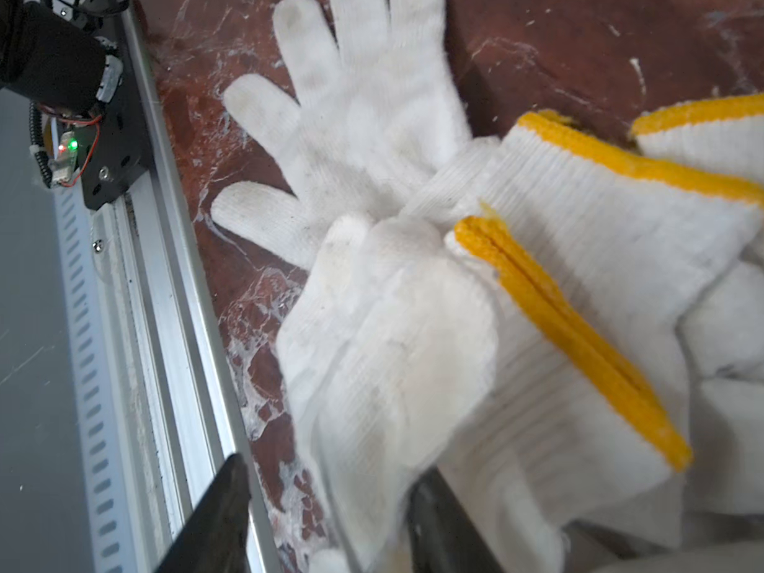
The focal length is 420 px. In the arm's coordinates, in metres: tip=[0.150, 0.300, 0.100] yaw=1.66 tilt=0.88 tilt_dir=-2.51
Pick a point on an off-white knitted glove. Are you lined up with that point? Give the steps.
Off-white knitted glove: at (372, 128)
Where the gripper would land, going straight down: (442, 420)
Gap right in the image ≈ -0.019 m
Gap up in the image ≈ 0.115 m
Image right, in the arm's axes = (cos(yaw), sin(yaw)) = (cos(1.66), sin(1.66)) = (-0.089, 0.996)
Image up, in the arm's axes = (-sin(yaw), cos(yaw)) = (-0.996, -0.089)
Move = gap right * image right + gap up * image up = -0.019 * (-0.089, 0.996) + 0.115 * (-0.996, -0.089) = (-0.113, -0.029) m
New position = tip + move = (0.150, 0.300) + (-0.113, -0.029) = (0.037, 0.271) m
Distance to move = sqrt((-0.113)^2 + (-0.029)^2) = 0.117 m
Lined up (within 0.02 m)? 0.117 >= 0.02, so no
